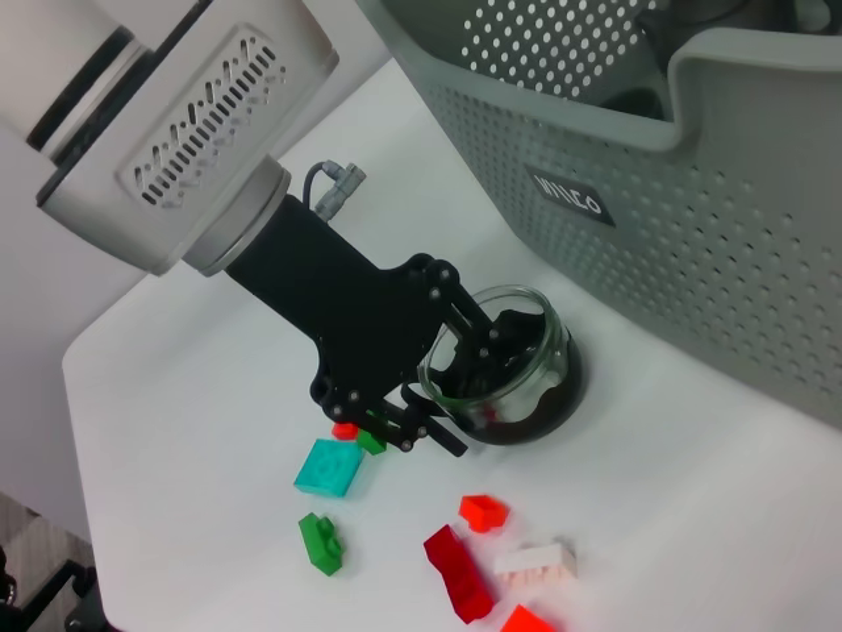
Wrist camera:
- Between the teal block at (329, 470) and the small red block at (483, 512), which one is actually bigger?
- The teal block
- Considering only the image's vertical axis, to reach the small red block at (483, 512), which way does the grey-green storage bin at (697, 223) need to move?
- Down
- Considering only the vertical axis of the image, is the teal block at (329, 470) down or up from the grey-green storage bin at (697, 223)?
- Down
